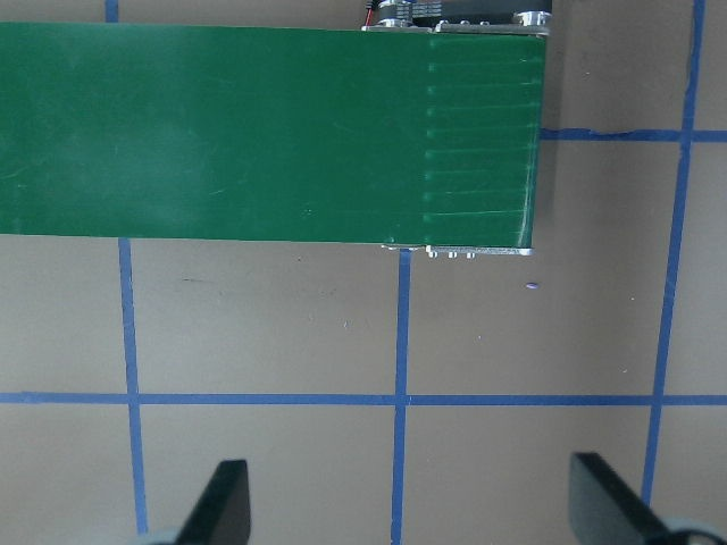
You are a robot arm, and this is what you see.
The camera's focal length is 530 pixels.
Query: 100 cm — is the spot at 216,387 closer than that to the camera? Write 1 for yes and 0 for no.
Result: 1
Query: What distance is the spot at 491,509 from the camera at?
Result: 50.8 cm or so.
Query: In this image, is the spot at 327,370 over 100 cm away from the camera? Write 1 for yes and 0 for no.
Result: 0
Query: Can you tell how far the spot at 707,519 is from the camera?
Result: About 51.3 cm from the camera.
Query: Please report the distance between the lens and the spot at 270,394.
Result: The spot at 270,394 sits about 48.5 cm away.
